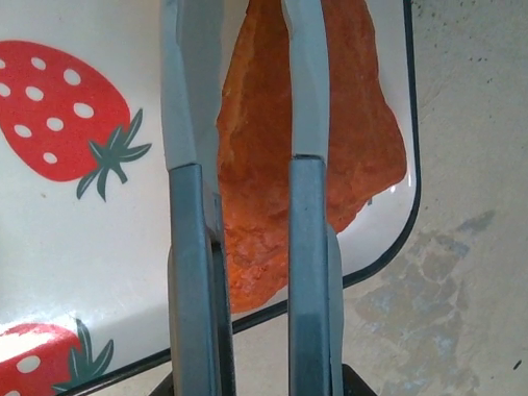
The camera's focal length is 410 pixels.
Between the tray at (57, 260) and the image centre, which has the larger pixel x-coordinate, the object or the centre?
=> the centre
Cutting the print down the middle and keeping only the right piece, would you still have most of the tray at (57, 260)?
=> no
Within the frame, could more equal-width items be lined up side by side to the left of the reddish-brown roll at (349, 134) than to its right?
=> yes
